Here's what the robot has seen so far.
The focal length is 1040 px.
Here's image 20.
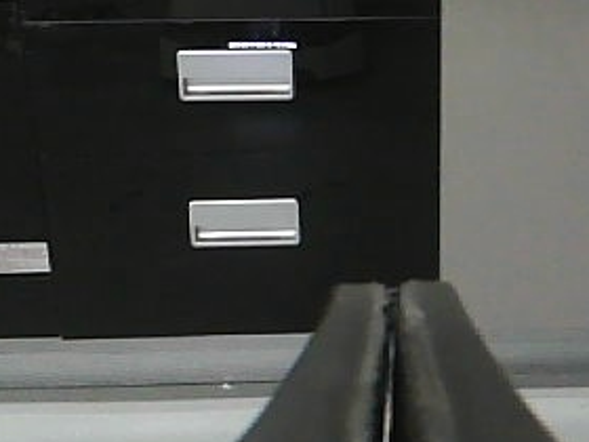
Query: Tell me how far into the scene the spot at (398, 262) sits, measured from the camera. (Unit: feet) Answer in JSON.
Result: {"result_ft": 5.3}
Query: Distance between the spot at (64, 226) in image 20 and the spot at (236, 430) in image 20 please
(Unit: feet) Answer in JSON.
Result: {"result_ft": 1.3}
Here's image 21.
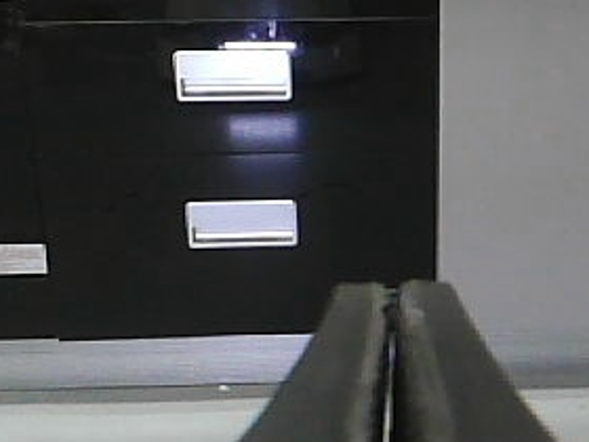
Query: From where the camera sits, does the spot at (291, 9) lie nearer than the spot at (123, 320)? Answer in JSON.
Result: {"result": true}
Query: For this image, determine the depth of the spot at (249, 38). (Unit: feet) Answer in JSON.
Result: {"result_ft": 4.8}
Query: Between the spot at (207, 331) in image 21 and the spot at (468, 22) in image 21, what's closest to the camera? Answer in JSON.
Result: {"result": "spot at (468, 22) in image 21"}
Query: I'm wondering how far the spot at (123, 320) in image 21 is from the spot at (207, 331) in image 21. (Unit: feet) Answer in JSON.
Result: {"result_ft": 0.4}
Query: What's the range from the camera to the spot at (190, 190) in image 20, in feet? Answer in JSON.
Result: {"result_ft": 5.2}
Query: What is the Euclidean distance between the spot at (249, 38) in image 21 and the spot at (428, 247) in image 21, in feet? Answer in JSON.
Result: {"result_ft": 1.4}
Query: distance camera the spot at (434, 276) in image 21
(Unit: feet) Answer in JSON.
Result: {"result_ft": 5.3}
